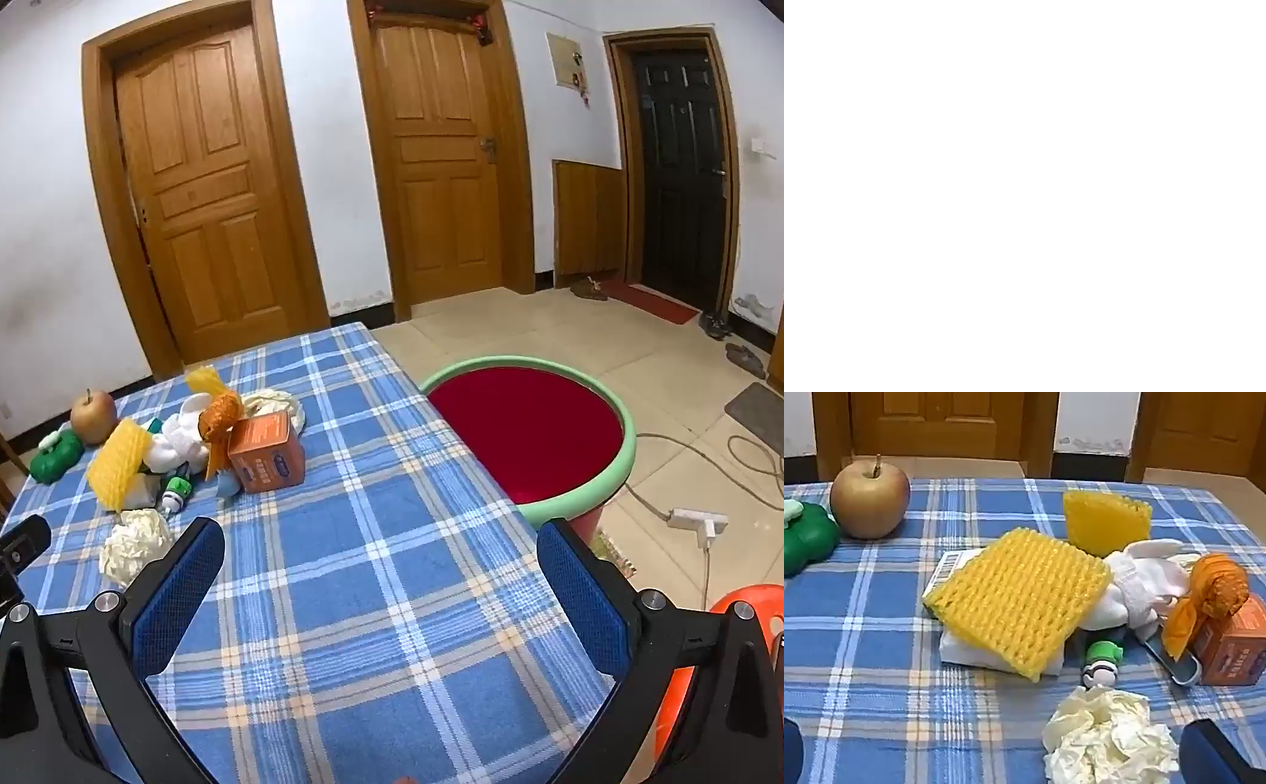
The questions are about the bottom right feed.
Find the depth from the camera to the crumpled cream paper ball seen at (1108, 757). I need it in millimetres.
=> 171
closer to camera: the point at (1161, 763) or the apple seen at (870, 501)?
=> point at (1161, 763)
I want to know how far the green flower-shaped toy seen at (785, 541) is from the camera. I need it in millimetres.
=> 311
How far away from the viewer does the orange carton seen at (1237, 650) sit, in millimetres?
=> 249
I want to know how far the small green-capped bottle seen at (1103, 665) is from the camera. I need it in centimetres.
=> 25.0
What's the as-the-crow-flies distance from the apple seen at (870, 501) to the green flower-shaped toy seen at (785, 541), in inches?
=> 3.0
